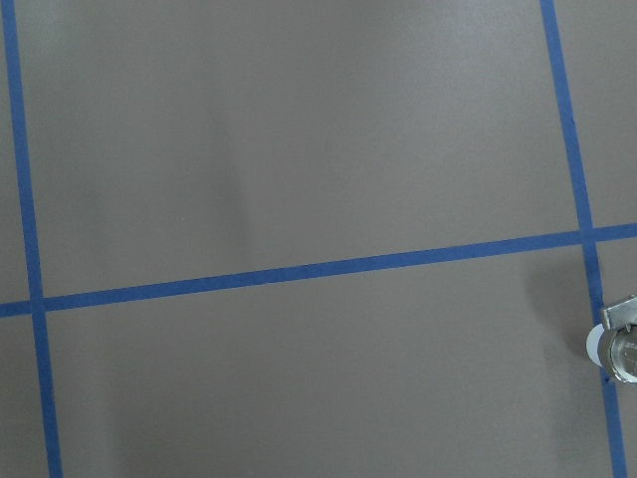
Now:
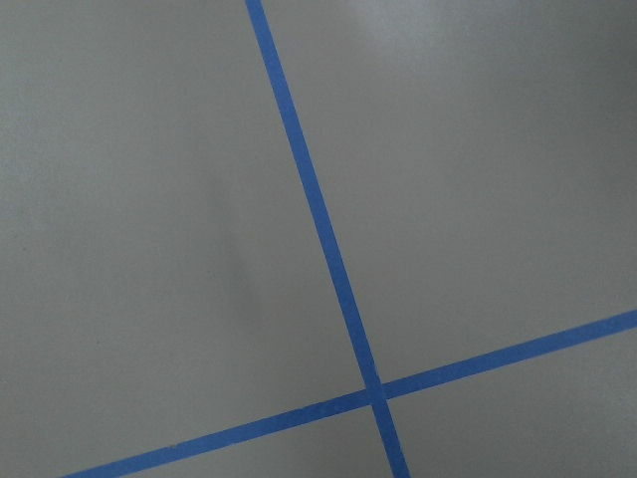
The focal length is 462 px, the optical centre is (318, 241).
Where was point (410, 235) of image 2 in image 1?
[97, 179]
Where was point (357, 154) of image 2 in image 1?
[68, 103]
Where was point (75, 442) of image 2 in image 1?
out of view
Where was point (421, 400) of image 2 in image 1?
[78, 318]
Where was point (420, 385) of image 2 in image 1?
[80, 306]
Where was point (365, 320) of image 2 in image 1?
[46, 244]
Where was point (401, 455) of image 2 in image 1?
[53, 361]
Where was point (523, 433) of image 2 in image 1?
[154, 359]
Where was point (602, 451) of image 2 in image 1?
[215, 384]
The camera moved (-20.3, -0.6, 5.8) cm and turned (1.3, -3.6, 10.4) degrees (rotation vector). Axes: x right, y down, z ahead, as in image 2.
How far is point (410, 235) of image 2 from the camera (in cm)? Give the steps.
In image 1: (97, 179)
Lens distortion: small
Corrected for the turn = (97, 179) rotated by (-1.3, 3.6, -10.4) degrees = (126, 228)
Parallax in x = 126 − 410 = -284 px
Pixels from centre = 126 − 318 = -192 px
Depth = (focal length × move right − pixels from centre × move ahead) / parallax = (462 × (-20.3) − (-192) × 5.8) / (-284) = (-9378.6 − (-1113.6)) / (-284) = -8265 / (-284) = 29.1 cm
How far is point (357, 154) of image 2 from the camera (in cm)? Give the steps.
In image 1: (68, 103)
Lens distortion: small
Corrected for the turn = (68, 103) rotated by (-1.3, 3.6, -10.4) degrees = (87, 161)
Parallax in x = 87 − 357 = -270 px
Pixels from centre = 87 − 318 = -231 px
Depth = (focal length × move right − pixels from centre × move ahead) / parallax = (462 × (-20.3) − (-231) × 5.8) / (-270) = (-9378.6 − (-1339.8)) / (-270) = -8038.8 / (-270) = 29.8 cm
